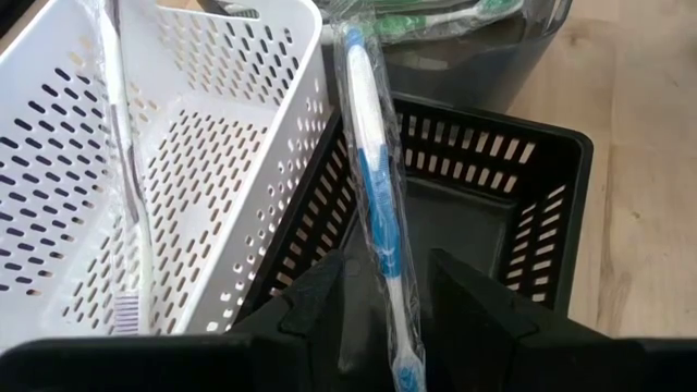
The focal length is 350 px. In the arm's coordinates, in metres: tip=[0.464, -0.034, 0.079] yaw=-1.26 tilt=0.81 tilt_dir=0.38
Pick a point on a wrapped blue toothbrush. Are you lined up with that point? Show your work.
Wrapped blue toothbrush: at (374, 207)
Where the gripper would land, going straight down: (384, 289)
Offset right in the picture ≈ -0.003 m
Offset up in the picture ≈ 0.033 m
Picture right, in the arm's axes = (cos(yaw), sin(yaw)) = (cos(-1.26), sin(-1.26)) = (0.306, -0.952)
Picture up, in the arm's axes = (-sin(yaw), cos(yaw)) = (0.952, 0.306)
Move = offset right × picture right + offset up × picture up = -0.003 × (0.306, -0.952) + 0.033 × (0.952, 0.306) = (0.030, 0.013) m
Goal = tip + move = (0.464, -0.034) + (0.030, 0.013) = (0.494, -0.021) m
Length of the move = √(0.030² + 0.013²) = 0.033 m
Lined up (within 0.02 m)? 0.033 ≥ 0.02, so no
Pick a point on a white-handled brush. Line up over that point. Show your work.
White-handled brush: at (124, 173)
Where the gripper would land, going straight down: (384, 289)
Offset right in the picture ≈ -0.128 m
Offset up in the picture ≈ 0.060 m
Picture right, in the arm's axes = (cos(yaw), sin(yaw)) = (cos(-1.26), sin(-1.26)) = (0.306, -0.952)
Picture up, in the arm's axes = (-sin(yaw), cos(yaw)) = (0.952, 0.306)
Move = offset right × picture right + offset up × picture up = -0.128 × (0.306, -0.952) + 0.060 × (0.952, 0.306) = (0.018, 0.140) m
Goal = tip + move = (0.464, -0.034) + (0.018, 0.140) = (0.482, 0.106) m
Length of the move = √(0.018² + 0.140²) = 0.141 m
Lined up to begin with (within 0.02 m)? 0.141 ≥ 0.02, so no
